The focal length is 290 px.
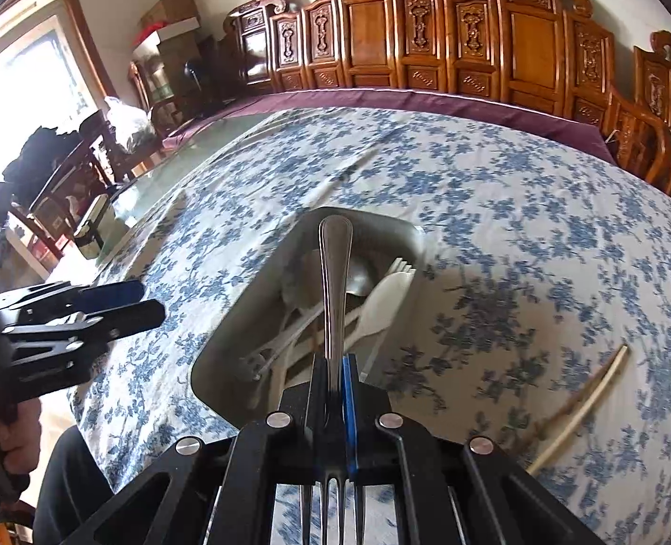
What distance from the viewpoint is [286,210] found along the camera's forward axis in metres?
0.379

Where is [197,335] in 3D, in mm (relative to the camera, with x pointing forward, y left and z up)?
(275, 144, -64)

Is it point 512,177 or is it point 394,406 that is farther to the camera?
point 512,177

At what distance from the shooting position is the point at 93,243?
0.441m

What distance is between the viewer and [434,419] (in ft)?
0.605

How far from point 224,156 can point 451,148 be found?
0.460 metres

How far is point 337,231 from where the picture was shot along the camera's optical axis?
162 millimetres

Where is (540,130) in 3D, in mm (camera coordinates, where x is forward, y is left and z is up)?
(658, -630, 453)

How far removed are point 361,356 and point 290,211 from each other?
0.223 meters

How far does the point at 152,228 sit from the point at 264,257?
279mm

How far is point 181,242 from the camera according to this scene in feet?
1.285

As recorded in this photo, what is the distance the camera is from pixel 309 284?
0.270m

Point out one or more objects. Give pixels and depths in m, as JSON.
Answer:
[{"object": "metal fork", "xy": [335, 266], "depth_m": 0.149}, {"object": "tray", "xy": [222, 347], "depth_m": 0.212}]

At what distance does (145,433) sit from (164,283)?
0.658 ft

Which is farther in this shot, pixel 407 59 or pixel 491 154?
pixel 407 59

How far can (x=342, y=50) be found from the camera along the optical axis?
106.7 cm

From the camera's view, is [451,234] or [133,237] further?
[133,237]

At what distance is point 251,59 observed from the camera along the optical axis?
52.29 inches
